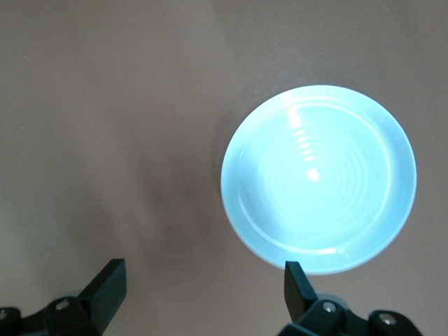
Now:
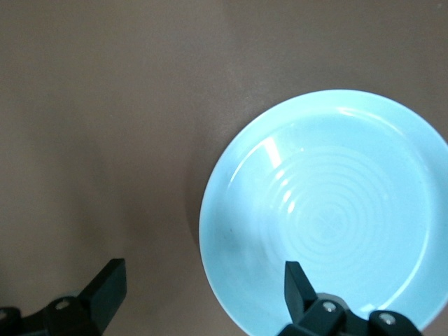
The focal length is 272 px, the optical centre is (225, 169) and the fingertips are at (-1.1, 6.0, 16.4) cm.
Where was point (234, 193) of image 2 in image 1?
[245, 161]
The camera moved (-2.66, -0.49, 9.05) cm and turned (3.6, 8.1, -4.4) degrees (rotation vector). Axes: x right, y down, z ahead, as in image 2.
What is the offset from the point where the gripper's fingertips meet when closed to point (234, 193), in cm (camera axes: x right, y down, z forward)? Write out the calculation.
Match in image 1: (245, 161)
Lens distortion: small
Corrected for the turn = (245, 161) rotated by (-3.6, -8.1, 4.4) degrees = (206, 178)
Shift in x = 206 - 234 = -28 px
Pixels from centre = 206 - 225 = -19 px
Depth = (focal length * move right - pixels from centre * move ahead) / shift = (272 * (-2.66) - (-19) * 9.05) / (-28) = (-723.52 - (-171.95)) / (-28) = -551.57 / (-28) = 19.7 cm
Right of the camera = (x - centre x) * depth / focal length = (234 - 225) * 19.7 / 272 = 0.7 cm
Down from the camera = (y - centre y) * depth / focal length = (193 - 169) * 19.7 / 272 = 1.7 cm
Offset = (right, down, depth) - fingertips = (0.7, 1.7, 19.7) - (-1.1, 6.0, 16.4) = (1.8, -4.3, 3.3) cm
If I closed now, would that point be between the fingertips? no
